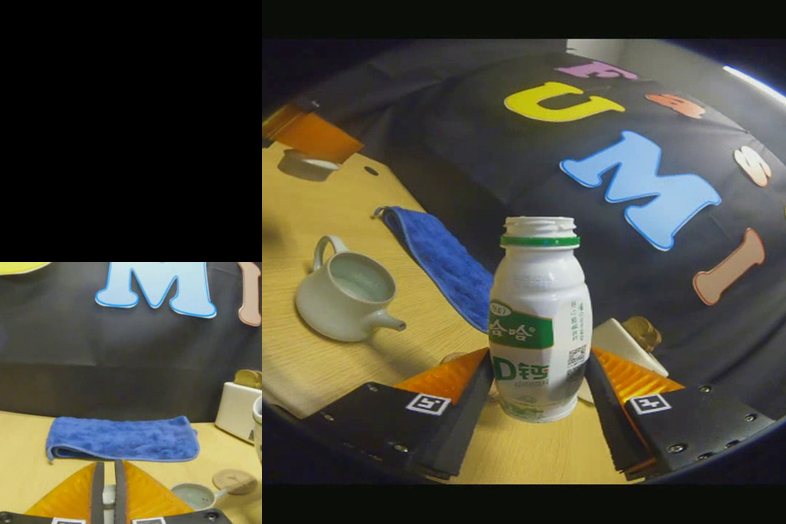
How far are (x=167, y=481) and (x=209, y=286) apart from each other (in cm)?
60.2

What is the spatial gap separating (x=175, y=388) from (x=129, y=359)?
0.162 metres

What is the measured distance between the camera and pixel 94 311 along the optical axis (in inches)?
18.51

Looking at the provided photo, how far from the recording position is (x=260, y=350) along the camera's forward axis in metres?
0.618

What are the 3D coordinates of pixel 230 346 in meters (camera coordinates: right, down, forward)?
(0.326, -0.159, 0.583)

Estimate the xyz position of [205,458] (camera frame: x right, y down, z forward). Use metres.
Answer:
(0.153, 0.152, 0.376)

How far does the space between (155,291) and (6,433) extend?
55.8 centimetres

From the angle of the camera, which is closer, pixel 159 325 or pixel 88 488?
pixel 88 488

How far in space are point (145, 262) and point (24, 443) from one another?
2.002ft

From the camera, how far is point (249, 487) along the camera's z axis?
10.31 inches

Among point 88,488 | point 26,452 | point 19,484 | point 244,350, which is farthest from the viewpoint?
point 244,350

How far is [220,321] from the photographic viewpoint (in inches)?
21.90

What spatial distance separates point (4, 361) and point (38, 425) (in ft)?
0.668

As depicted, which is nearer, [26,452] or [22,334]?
[26,452]

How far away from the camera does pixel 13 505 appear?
0.184 meters

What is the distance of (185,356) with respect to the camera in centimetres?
55.0

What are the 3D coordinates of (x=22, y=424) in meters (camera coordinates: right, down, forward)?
(-0.260, 0.095, 0.438)

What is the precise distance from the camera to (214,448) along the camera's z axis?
418 millimetres

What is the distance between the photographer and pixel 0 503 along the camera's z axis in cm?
17.7

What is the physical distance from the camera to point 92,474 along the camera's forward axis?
12.0cm

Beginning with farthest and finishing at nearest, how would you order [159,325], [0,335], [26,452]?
[159,325]
[0,335]
[26,452]

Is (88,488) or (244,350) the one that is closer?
(88,488)

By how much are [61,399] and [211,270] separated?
25.32 inches
